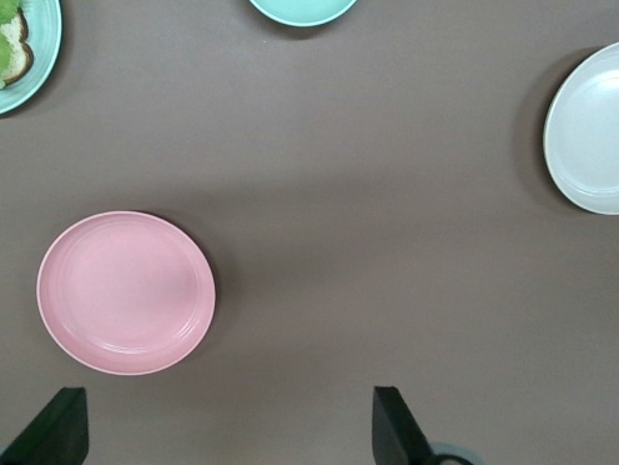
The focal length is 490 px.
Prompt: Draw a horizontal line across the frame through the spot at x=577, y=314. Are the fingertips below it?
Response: yes

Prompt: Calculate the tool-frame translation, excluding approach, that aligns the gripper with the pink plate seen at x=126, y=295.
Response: 15.0 centimeters left, then 6.9 centimeters down

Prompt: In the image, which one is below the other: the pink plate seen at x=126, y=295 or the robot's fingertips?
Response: the robot's fingertips

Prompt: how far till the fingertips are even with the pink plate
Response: approximately 39.9 centimeters

